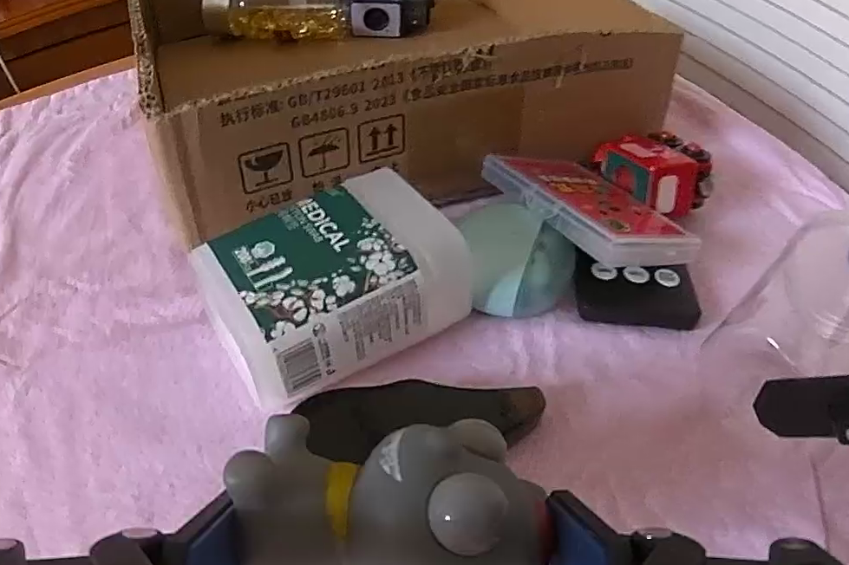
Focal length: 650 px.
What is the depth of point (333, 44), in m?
0.38
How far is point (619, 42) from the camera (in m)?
0.25
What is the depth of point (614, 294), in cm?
24.0
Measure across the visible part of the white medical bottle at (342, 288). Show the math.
Physical span ≈ 6.4 cm
Endpoints: (303, 200), (376, 364)
Apparent span = √((376 − 303)² + (364 − 200)²) = 180 px
